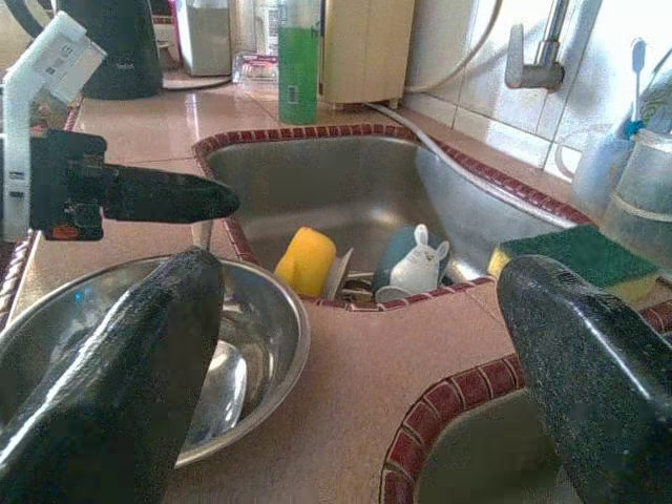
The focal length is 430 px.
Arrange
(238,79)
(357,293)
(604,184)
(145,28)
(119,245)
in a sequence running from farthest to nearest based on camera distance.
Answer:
(238,79) → (145,28) → (357,293) → (604,184) → (119,245)

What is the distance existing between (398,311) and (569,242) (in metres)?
0.149

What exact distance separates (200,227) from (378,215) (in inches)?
17.02

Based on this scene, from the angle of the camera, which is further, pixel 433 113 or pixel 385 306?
pixel 433 113

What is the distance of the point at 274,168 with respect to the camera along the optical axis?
0.624 metres

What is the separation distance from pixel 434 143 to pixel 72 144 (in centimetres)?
48.1

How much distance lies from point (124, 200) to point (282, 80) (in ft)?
1.500

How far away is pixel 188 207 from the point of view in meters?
0.247

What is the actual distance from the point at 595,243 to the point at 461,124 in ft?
1.294

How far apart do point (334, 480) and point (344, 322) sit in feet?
0.327

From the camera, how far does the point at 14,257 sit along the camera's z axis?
11.80 inches

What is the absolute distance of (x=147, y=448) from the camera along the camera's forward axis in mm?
64

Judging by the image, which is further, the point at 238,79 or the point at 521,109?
the point at 238,79

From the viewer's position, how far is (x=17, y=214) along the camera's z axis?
0.673ft

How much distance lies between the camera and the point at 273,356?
229mm

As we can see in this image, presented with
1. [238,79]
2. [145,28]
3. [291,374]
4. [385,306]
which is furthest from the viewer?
[238,79]

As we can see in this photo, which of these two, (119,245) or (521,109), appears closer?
(119,245)

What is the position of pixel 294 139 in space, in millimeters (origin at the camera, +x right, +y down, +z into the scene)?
(-60, -155, 624)

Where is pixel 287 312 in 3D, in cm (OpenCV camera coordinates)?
(-2.7, 3.9, 23.7)

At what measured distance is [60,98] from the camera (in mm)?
214

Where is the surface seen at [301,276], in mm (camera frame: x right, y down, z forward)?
(-35, 35, 449)

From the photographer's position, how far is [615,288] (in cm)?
27.6

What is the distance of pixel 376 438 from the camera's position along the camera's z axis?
192 mm
